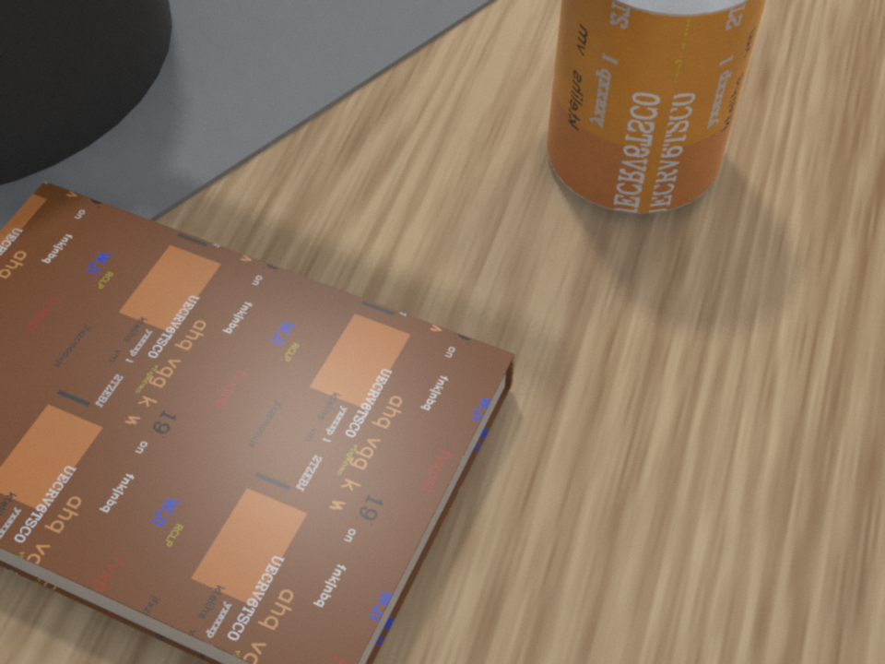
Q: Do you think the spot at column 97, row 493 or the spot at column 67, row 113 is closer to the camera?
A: The spot at column 97, row 493
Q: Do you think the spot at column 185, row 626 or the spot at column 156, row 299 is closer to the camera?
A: The spot at column 185, row 626
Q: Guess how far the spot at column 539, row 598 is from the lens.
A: 394 millimeters
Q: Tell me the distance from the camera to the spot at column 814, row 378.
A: 445 millimeters
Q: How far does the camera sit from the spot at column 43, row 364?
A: 419 millimeters
